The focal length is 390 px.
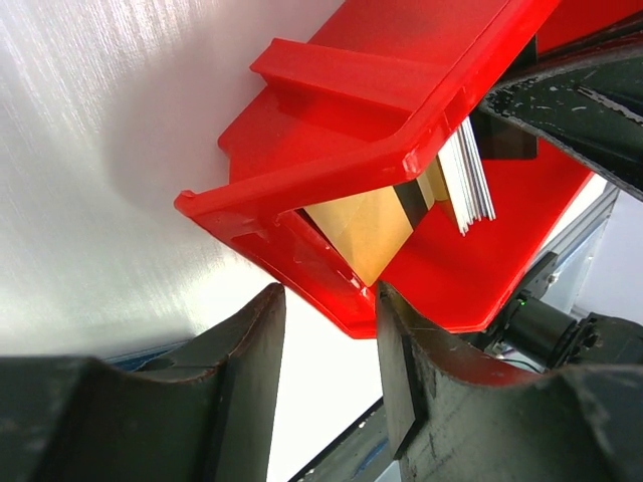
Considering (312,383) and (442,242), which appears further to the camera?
(312,383)

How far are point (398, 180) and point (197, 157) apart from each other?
77mm

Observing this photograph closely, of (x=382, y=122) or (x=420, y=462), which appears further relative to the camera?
(x=382, y=122)

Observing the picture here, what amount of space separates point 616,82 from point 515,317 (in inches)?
13.43

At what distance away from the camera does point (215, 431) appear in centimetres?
6.0

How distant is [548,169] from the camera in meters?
0.182

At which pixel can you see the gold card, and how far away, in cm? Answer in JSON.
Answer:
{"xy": [367, 231], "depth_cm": 16.1}

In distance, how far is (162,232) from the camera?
13.6 cm

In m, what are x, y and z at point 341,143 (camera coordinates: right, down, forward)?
(0.004, -0.025, 0.099)

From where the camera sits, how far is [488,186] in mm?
188

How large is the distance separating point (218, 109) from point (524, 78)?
0.381ft

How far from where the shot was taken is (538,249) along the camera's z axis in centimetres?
17.4

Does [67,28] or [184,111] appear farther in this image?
[184,111]

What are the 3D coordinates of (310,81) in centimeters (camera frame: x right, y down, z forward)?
(-0.4, -4.5, 11.0)

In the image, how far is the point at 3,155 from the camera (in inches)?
3.88

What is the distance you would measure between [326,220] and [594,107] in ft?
0.359

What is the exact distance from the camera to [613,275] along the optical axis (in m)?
0.644

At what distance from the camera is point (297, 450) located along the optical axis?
273 mm
